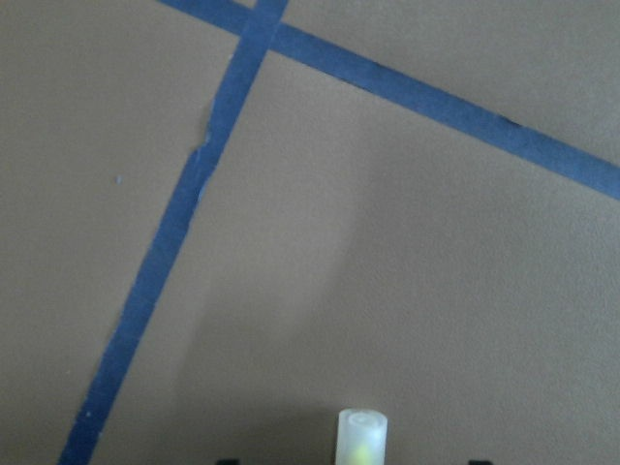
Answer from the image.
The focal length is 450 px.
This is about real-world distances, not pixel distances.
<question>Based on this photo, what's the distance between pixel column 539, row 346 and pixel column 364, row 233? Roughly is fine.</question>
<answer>7 cm</answer>
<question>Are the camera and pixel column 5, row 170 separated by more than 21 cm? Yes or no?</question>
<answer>no</answer>
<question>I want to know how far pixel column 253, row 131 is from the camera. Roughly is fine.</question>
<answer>15 cm</answer>
